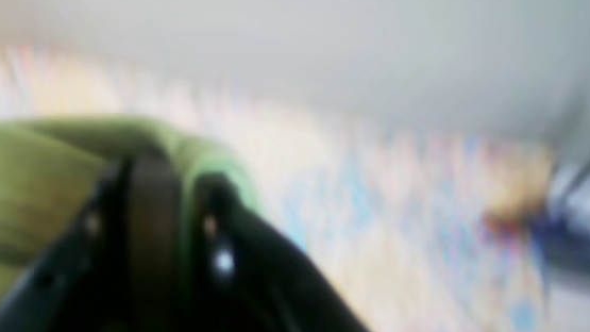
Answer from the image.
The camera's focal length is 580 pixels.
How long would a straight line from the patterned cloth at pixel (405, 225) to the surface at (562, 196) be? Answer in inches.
~6.6 inches
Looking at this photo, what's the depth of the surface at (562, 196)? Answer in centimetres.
~65.4 centimetres
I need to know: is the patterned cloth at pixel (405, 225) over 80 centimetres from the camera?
no
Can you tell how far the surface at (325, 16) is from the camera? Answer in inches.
~23.3 inches
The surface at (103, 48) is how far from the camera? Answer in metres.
~0.671 metres
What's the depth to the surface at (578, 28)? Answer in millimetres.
~565 millimetres
